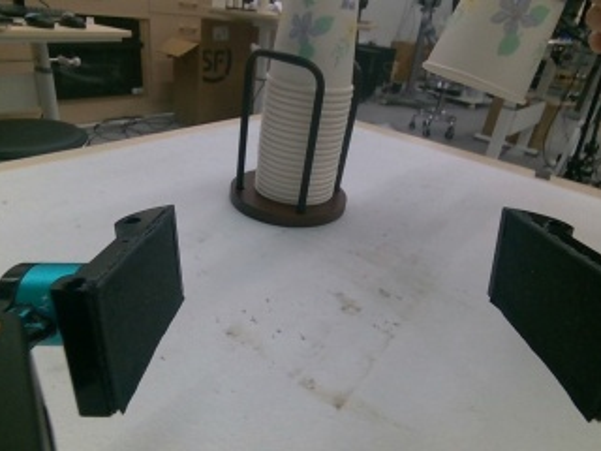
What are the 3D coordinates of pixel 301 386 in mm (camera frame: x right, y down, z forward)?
(0, 79, 200)

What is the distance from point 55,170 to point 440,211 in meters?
0.378

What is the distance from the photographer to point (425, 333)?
0.245m

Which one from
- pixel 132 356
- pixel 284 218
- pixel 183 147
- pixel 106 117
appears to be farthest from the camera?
pixel 106 117

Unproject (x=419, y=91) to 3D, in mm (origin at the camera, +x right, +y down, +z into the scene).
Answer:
(1234, -1390, 4218)

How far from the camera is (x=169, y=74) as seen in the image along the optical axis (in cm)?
287.0

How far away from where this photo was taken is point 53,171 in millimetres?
382

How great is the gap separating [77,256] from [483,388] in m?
0.260

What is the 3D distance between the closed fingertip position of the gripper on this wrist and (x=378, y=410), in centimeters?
11.6

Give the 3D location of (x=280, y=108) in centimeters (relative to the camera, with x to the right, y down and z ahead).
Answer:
(-1.5, -9.2, 32.0)

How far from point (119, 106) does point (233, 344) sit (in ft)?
9.594

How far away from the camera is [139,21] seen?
2604 mm

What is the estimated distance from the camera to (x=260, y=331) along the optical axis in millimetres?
229

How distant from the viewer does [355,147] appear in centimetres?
56.7

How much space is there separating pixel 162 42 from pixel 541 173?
277.3 cm

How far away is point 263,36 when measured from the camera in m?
2.582

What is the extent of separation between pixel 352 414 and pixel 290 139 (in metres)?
0.210

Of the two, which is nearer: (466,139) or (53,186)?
(53,186)

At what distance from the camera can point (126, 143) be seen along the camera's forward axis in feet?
1.556

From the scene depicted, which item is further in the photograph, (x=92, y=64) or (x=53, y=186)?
(x=92, y=64)

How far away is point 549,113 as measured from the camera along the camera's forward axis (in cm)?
309.9

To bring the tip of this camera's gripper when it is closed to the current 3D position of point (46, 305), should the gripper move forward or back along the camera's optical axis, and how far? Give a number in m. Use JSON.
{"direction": "back", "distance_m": 0.041}

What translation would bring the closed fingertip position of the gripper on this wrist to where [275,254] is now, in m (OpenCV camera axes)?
(-0.028, 0.014, 0.188)

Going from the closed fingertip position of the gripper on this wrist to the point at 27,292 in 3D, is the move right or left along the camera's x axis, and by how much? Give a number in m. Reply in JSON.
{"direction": "left", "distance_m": 0.058}

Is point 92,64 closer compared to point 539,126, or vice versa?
point 92,64

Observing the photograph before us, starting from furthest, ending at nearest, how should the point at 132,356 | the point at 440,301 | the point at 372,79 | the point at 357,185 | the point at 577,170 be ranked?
the point at 372,79
the point at 577,170
the point at 357,185
the point at 440,301
the point at 132,356
